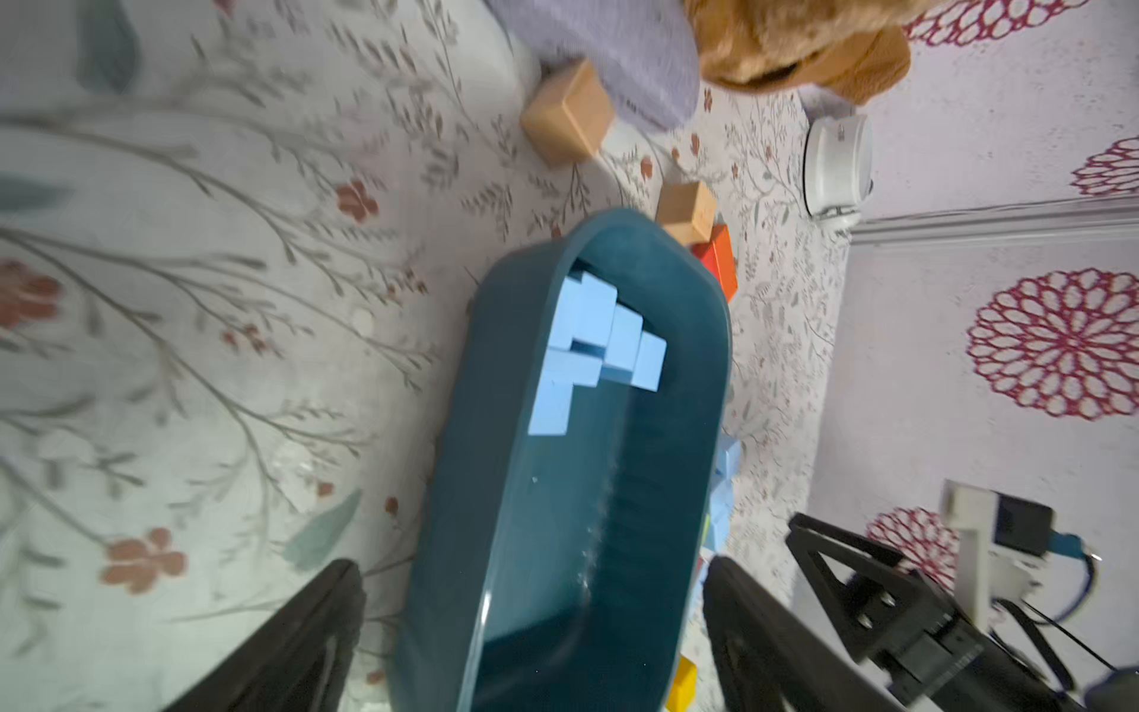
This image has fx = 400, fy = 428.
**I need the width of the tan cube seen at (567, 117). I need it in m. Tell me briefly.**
Close to 0.041 metres.

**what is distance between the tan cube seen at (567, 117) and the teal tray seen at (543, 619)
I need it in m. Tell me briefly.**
About 0.250 metres, straight-line.

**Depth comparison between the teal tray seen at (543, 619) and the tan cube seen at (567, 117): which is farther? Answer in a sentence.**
The teal tray is further.

